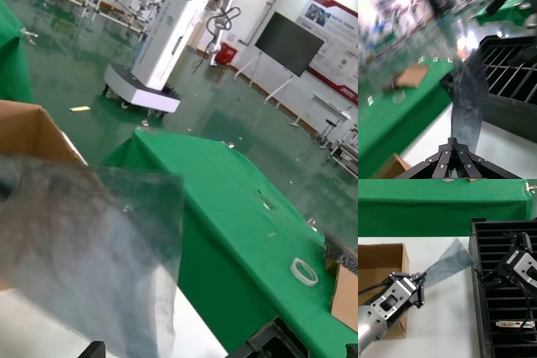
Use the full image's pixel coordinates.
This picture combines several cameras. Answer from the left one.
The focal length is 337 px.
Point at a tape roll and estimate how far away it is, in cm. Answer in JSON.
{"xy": [303, 270], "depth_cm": 102.1}
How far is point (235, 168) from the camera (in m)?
1.399
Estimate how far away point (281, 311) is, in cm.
83.6
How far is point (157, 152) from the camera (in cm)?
111.0
